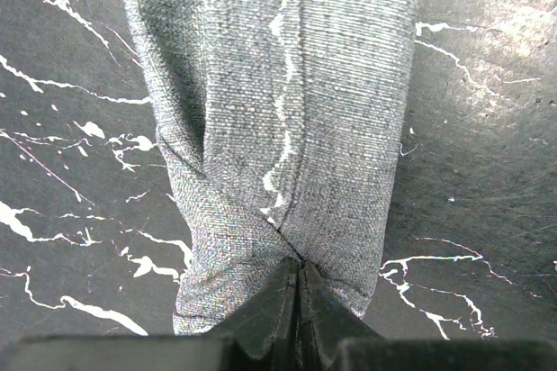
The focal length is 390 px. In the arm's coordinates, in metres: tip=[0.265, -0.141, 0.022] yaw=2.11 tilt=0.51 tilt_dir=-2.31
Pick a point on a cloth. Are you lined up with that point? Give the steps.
Cloth: at (277, 76)
Going straight down, the gripper lands at: (302, 251)
Offset right in the image: about -0.005 m
Offset up in the image: about 0.068 m
Image right, in the arm's axes = (cos(yaw), sin(yaw)) = (cos(2.11), sin(2.11)) = (-0.513, 0.858)
Image up, in the arm's axes = (-sin(yaw), cos(yaw)) = (-0.858, -0.513)
Move = offset right * image right + offset up * image up = -0.005 * (-0.513, 0.858) + 0.068 * (-0.858, -0.513) = (-0.056, -0.039) m
Goal = tip + move = (0.265, -0.141) + (-0.056, -0.039) = (0.209, -0.180) m
Length of the move = sqrt((-0.056)^2 + (-0.039)^2) = 0.068 m
Lined up (within 0.02 m)? 0.068 >= 0.02, so no
